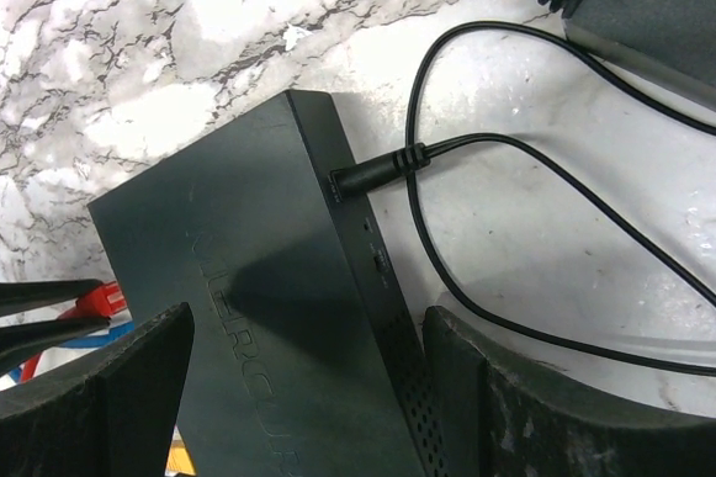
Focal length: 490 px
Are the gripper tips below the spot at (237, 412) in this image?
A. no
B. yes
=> A. no
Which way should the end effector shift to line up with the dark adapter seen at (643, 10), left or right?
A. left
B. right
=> B. right
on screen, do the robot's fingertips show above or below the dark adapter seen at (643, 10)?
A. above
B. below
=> B. below
